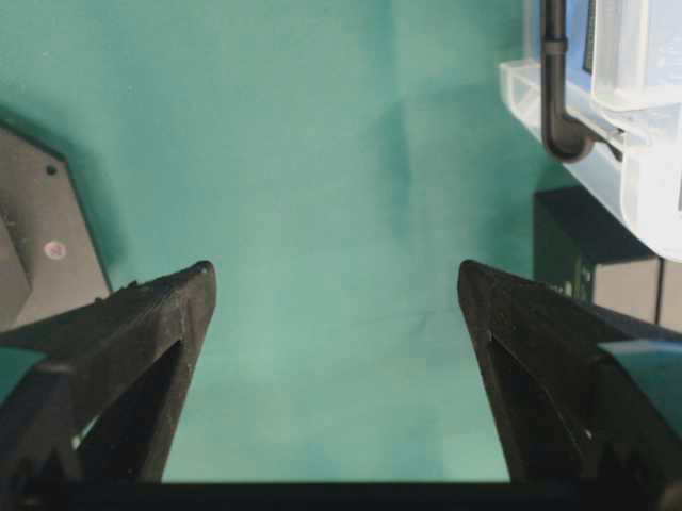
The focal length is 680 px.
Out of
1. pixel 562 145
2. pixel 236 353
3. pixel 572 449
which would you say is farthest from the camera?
pixel 236 353

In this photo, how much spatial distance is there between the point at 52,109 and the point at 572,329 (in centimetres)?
32.0

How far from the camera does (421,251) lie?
0.42 m

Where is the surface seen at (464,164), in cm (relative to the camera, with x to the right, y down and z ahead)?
(7.8, -5.0, 39.3)

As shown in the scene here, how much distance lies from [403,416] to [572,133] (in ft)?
0.87

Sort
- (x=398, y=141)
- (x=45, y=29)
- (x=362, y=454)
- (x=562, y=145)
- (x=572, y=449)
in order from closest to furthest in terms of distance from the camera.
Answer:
(x=572, y=449)
(x=562, y=145)
(x=45, y=29)
(x=398, y=141)
(x=362, y=454)

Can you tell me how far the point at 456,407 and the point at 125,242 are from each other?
25.2 cm

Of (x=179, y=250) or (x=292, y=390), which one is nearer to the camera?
(x=179, y=250)

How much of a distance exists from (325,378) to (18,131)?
0.789 feet

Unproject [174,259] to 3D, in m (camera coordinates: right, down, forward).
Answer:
(-0.092, 0.005, 0.403)

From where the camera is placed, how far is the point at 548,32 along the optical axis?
0.857ft

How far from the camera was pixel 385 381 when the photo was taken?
0.46 m

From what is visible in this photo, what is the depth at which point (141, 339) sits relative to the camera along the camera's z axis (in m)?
0.12

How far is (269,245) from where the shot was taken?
0.40 m

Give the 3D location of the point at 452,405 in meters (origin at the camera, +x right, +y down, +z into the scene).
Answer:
(0.086, 0.109, 0.475)

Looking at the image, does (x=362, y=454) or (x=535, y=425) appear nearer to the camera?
(x=535, y=425)

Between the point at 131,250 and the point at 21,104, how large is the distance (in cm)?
9.9

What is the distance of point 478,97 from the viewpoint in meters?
0.38

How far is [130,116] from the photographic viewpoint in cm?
36.1

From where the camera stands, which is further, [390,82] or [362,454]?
[362,454]

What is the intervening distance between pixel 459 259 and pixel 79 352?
0.34 meters

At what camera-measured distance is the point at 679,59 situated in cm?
20.2

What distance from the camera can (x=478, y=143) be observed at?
0.39m
